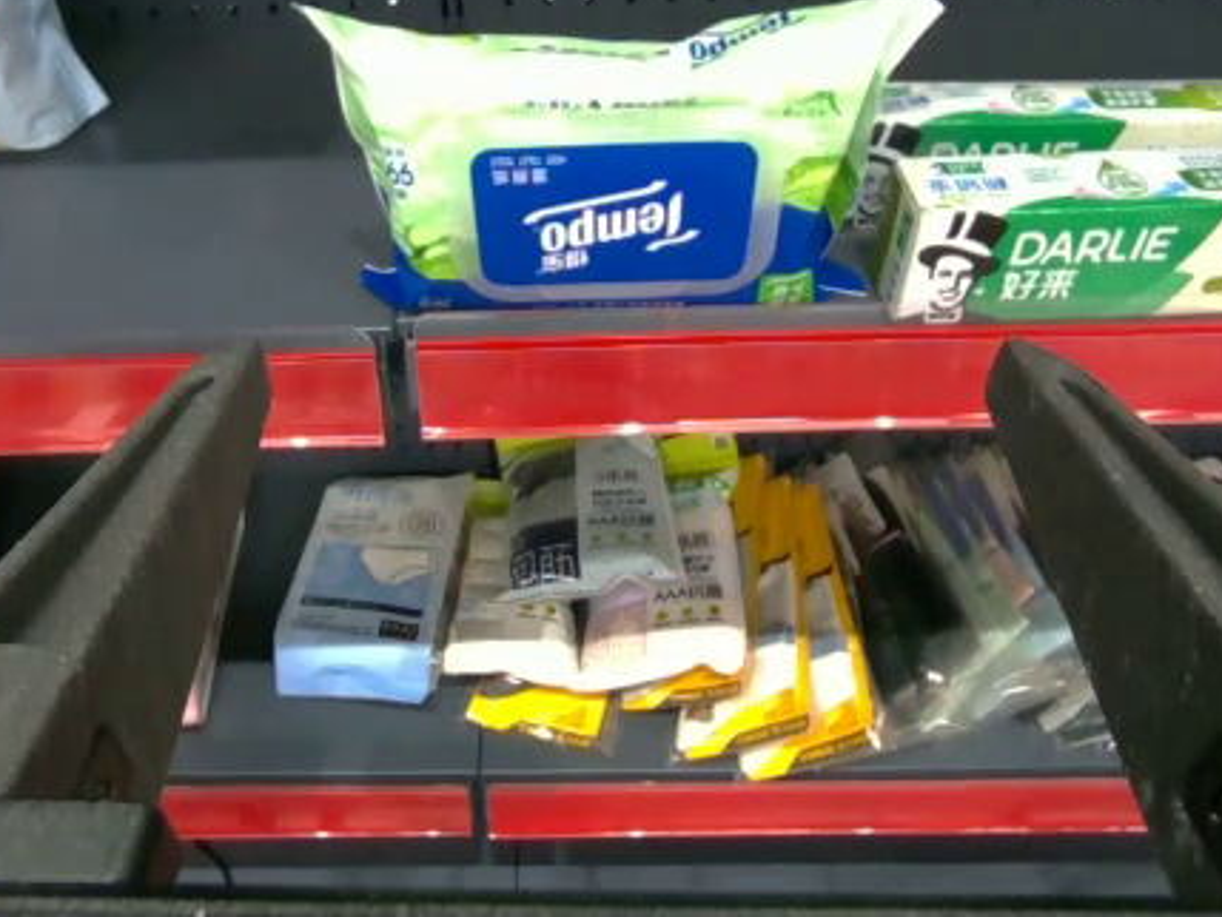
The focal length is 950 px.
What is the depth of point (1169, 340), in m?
0.35
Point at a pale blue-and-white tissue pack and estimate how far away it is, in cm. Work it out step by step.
Position in the image: (380, 556)
Endpoints: (347, 695), (388, 480)
Size in pixels = √((388 - 347)² + (695 - 480)²) = 219 px
Real size ≈ 18.0 cm
Depth = focal length × real size / size in pixels = 950 × 18.0 / 219 = 78.1 cm
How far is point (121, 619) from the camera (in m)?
0.09
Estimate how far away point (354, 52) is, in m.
0.31
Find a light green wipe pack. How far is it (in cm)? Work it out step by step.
Position in the image: (608, 172)
Endpoints: (622, 45), (630, 304)
Size in pixels = √((630 - 622)² + (304 - 45)²) = 259 px
Real size ≈ 9.1 cm
Depth = focal length × real size / size in pixels = 950 × 9.1 / 259 = 33.4 cm
